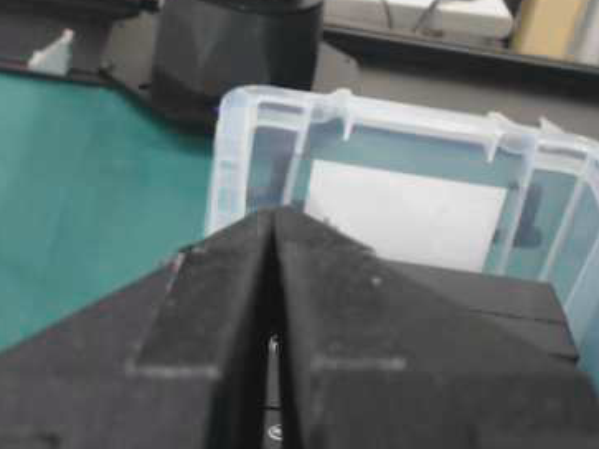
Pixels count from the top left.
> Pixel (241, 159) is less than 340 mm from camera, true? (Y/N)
N.
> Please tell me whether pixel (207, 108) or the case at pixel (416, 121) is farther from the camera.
Pixel (207, 108).
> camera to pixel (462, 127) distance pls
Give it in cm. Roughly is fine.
51 cm.
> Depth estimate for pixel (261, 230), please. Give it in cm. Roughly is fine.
14 cm.
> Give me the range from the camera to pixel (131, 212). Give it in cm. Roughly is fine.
67 cm.
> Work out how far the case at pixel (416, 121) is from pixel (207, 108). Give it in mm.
264 mm.
